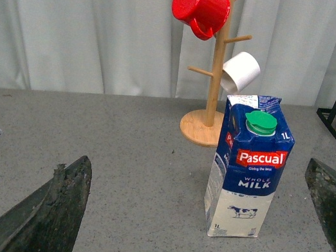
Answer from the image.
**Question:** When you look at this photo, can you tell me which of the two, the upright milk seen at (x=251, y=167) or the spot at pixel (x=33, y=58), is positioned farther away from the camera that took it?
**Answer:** I'd go with the spot at pixel (x=33, y=58).

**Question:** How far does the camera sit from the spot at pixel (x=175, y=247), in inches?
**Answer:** Somewhere near 14.3 in.

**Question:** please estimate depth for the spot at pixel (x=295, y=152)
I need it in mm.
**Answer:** The camera is 544 mm from the spot at pixel (x=295, y=152).

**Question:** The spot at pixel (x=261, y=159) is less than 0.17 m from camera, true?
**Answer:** No

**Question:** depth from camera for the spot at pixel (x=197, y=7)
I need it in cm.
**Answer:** 38.0 cm or so.

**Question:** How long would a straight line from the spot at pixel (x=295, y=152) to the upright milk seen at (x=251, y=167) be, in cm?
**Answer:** Close to 32.1 cm.

